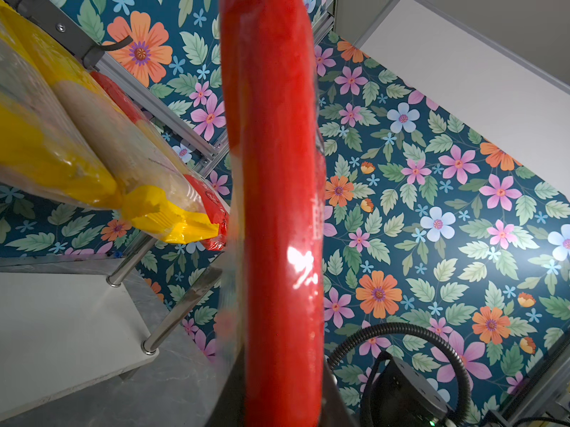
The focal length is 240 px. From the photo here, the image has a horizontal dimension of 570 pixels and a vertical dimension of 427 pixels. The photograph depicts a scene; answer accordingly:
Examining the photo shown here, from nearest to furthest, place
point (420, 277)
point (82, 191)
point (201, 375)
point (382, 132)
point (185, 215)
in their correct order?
point (82, 191), point (185, 215), point (201, 375), point (420, 277), point (382, 132)

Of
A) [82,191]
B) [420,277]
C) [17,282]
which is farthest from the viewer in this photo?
[420,277]

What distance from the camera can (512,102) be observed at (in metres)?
0.684

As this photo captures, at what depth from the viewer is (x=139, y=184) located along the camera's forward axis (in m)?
0.147

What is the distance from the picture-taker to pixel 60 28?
0.297 metres

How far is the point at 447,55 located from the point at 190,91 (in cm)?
75.4

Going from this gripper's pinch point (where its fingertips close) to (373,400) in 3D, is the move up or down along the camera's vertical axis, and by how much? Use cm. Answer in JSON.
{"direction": "down", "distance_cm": 12.2}

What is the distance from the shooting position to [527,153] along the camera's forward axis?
2.180ft

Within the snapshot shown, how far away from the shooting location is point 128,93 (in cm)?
42.1

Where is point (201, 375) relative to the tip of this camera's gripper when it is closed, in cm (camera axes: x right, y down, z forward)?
(-21.6, 34.0, 51.6)

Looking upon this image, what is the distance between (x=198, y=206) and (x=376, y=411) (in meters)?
0.247

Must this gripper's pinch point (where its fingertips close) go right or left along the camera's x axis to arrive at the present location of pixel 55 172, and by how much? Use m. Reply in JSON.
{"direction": "left", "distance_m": 0.106}

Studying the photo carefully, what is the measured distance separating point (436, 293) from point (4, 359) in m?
0.844

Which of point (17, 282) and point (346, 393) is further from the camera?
point (346, 393)

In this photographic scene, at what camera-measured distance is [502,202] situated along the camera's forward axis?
0.645 metres

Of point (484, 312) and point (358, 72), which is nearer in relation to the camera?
point (484, 312)

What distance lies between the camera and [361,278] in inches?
27.29

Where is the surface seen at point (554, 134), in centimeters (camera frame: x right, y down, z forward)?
(74.5, -20.5, 65.9)

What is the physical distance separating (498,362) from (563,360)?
12.8 cm

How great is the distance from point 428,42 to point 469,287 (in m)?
0.693

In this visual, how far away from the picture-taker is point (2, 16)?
8.40 inches

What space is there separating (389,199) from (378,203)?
3.3 centimetres

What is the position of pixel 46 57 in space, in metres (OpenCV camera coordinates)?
(-0.204, -0.126, 0.205)

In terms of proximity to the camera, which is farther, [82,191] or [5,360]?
[5,360]

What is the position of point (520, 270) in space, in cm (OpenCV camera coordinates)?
(61.9, 14.1, 62.4)

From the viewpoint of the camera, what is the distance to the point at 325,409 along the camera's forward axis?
2.36 inches

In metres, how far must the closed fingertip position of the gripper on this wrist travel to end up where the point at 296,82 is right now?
0.089
